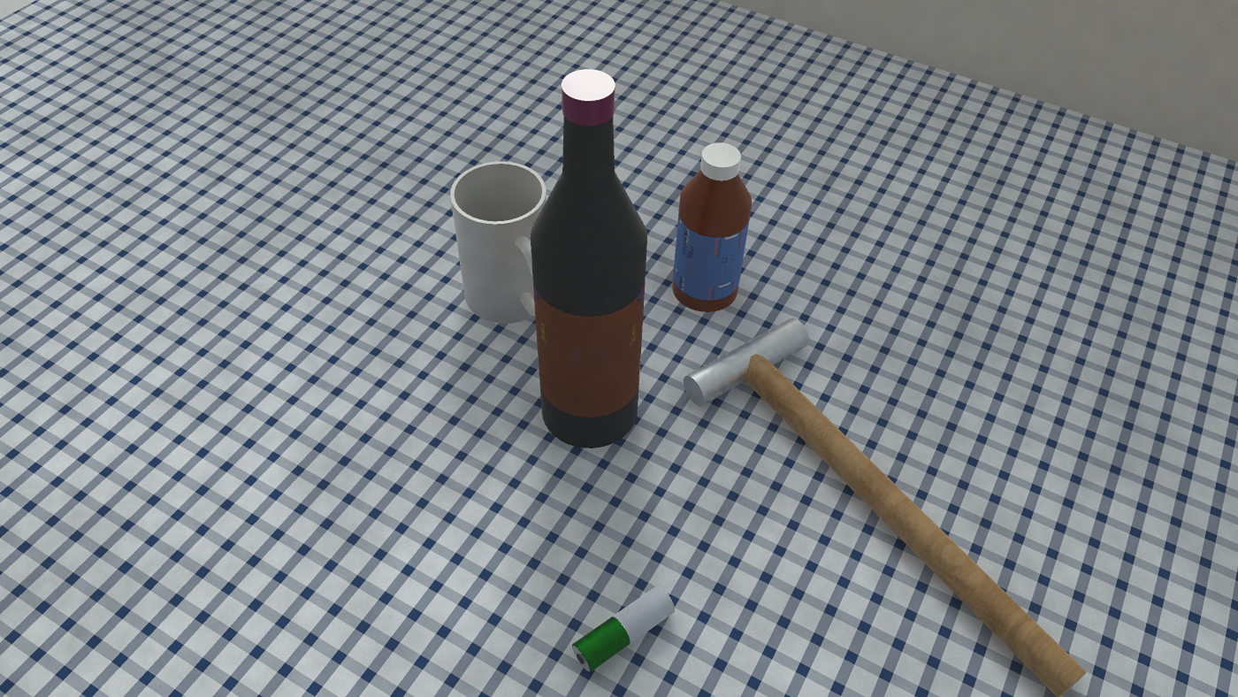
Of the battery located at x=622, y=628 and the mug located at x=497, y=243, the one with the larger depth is the mug.
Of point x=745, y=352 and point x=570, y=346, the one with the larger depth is point x=745, y=352.
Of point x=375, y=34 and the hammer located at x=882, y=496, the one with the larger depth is point x=375, y=34.
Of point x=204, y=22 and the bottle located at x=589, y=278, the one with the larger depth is point x=204, y=22.
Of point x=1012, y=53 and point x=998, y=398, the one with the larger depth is point x=1012, y=53.
